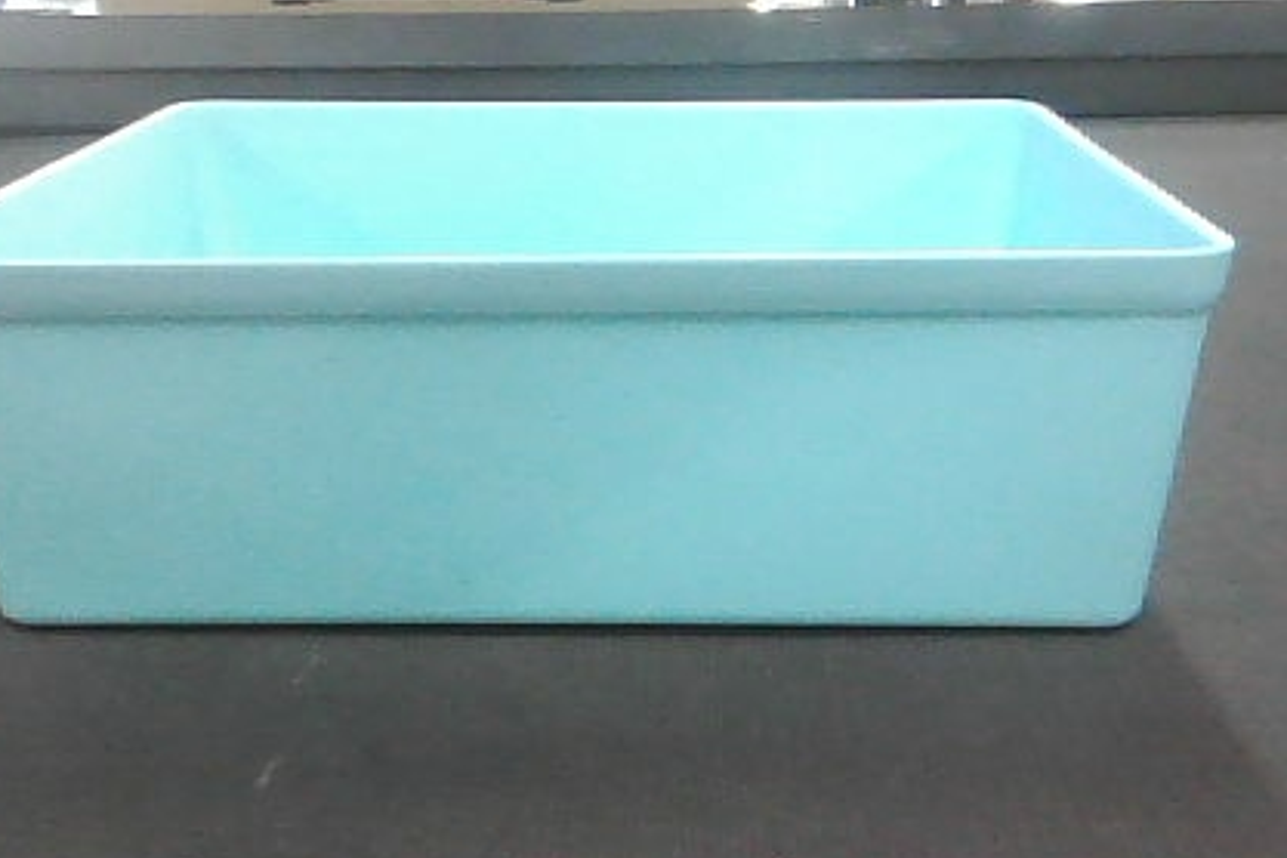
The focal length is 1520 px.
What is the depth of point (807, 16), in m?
1.07
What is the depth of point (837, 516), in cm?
37.8
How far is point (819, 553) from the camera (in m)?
0.38
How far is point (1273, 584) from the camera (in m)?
0.41
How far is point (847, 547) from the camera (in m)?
0.38
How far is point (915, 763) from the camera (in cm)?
33.7
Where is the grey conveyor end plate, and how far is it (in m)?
(1134, 63), 1.071 m
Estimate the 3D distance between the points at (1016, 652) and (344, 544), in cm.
17.2
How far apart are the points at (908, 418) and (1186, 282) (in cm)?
7.0
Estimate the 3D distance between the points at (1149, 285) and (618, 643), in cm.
15.5
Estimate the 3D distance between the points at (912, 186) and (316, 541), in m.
0.29
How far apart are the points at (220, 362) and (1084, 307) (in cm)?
20.4
